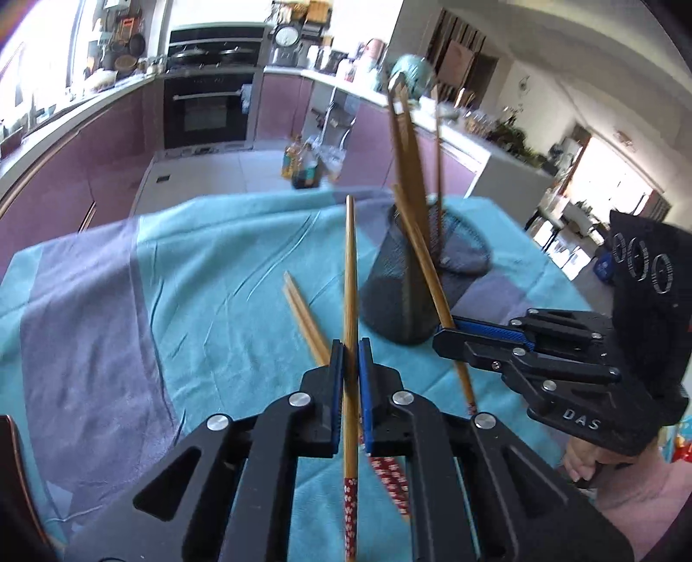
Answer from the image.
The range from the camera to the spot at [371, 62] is 132.7 cm.
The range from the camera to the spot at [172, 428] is 12.7 cm.
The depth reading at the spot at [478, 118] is 85.1 cm.
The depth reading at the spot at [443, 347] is 13.2 cm.
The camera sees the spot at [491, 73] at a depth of 273.5 cm.
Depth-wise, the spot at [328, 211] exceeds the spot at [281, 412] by 25.7 cm.
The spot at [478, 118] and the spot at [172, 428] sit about 123.6 cm from each other.
